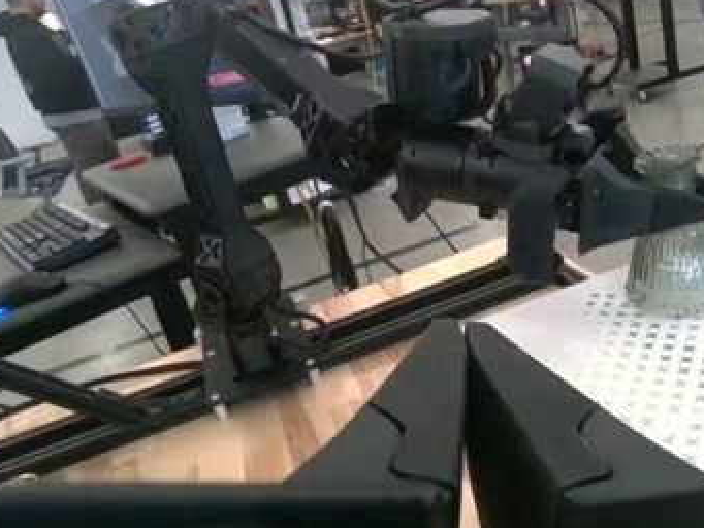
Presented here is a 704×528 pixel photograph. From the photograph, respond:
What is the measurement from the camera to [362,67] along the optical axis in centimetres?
52.5

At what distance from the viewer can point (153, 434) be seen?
745 millimetres

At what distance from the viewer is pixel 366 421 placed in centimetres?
7.2

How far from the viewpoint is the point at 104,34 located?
1.287 meters

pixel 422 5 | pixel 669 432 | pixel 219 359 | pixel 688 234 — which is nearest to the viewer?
pixel 669 432

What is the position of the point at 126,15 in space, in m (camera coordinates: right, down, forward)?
(-0.193, -0.215, 0.584)

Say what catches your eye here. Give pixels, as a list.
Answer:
- glass [680,260]

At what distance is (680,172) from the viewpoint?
1.255ft

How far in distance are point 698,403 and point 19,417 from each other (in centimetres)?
77.4

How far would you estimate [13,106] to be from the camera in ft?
17.126

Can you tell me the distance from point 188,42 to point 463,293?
16.65 inches

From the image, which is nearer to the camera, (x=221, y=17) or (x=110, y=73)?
(x=221, y=17)

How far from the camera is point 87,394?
0.728m

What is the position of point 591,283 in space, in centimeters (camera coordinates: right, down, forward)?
(17.1, 1.4, 46.9)

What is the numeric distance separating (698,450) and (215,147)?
0.496 metres

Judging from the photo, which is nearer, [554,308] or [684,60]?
[554,308]

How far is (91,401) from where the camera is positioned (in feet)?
2.389

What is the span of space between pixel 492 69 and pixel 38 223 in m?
1.158
